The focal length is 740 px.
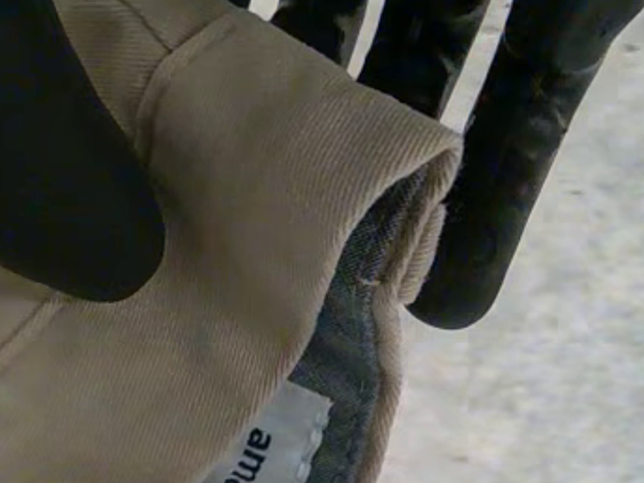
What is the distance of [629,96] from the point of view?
55.7 centimetres

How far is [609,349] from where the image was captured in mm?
540

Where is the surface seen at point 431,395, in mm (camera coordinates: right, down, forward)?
(82, 119, 572)

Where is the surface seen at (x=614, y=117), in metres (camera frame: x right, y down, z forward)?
(0.203, -0.086, 0.558)

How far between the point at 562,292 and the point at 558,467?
12.4cm

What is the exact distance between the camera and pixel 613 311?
54.2cm

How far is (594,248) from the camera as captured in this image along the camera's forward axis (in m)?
0.551

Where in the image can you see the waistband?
(264, 238)

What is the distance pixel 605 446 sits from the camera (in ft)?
1.747

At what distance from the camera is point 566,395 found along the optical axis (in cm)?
54.4

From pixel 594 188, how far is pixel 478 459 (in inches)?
8.38

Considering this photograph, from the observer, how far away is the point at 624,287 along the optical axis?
0.542 meters

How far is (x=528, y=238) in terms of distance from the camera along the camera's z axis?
0.567m
